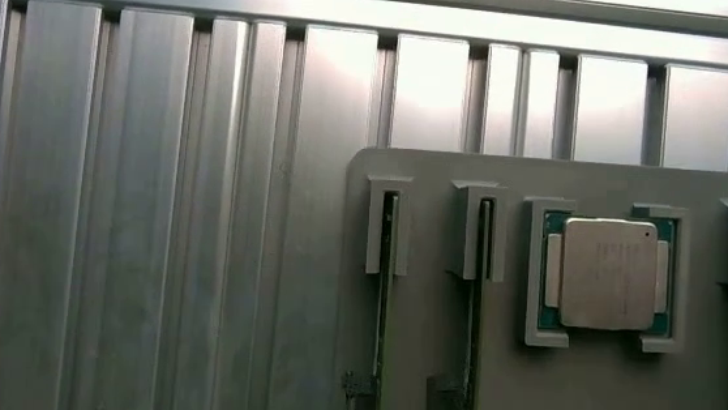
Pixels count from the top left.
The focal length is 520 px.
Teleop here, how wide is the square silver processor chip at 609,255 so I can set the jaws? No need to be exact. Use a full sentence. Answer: From the image, the width of the square silver processor chip at 609,255 is estimated at 4 cm.
